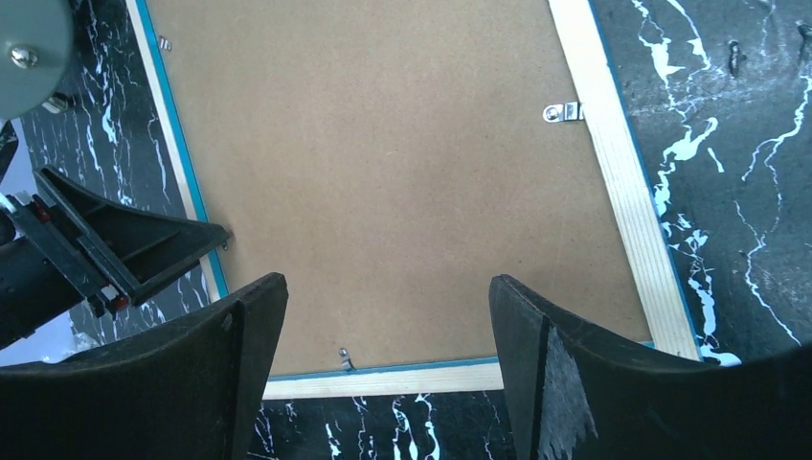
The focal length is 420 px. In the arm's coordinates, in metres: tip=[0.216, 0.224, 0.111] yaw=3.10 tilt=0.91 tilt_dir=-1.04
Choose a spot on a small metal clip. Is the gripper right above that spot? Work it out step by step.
Small metal clip: pixel (562, 112)
Where the gripper would land: (486, 245)
Offset right in the image ≈ 0.036 m
Offset up in the image ≈ 0.067 m
Image right, in the arm's axes = (cos(yaw), sin(yaw)) = (cos(3.10), sin(3.10)) = (-0.999, 0.042)
Image up, in the arm's axes = (-sin(yaw), cos(yaw)) = (-0.042, -0.999)
Move = offset right · image right + offset up · image up = 0.036 · (-0.999, 0.042) + 0.067 · (-0.042, -0.999) = (-0.039, -0.065) m
Goal = tip + move = (0.216, 0.224) + (-0.039, -0.065) = (0.177, 0.159) m
Length of the move = √((-0.039)² + (-0.065)²) = 0.076 m
Lined up (within 0.02 m)? 0.076 ≥ 0.02, so no
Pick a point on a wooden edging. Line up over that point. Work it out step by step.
Wooden edging: pixel (607, 141)
Where the gripper would land: (486, 245)
Offset right in the image ≈ 0.057 m
Offset up in the image ≈ 0.052 m
Image right, in the arm's axes = (cos(yaw), sin(yaw)) = (cos(3.10), sin(3.10)) = (-0.999, 0.042)
Image up, in the arm's axes = (-sin(yaw), cos(yaw)) = (-0.042, -0.999)
Move = offset right · image right + offset up · image up = 0.057 · (-0.999, 0.042) + 0.052 · (-0.042, -0.999) = (-0.059, -0.050) m
Goal = tip + move = (0.216, 0.224) + (-0.059, -0.050) = (0.157, 0.174) m
Length of the move = √((-0.059)² + (-0.050)²) = 0.077 m
Lined up to begin with (within 0.02 m)? 0.077 ≥ 0.02, so no
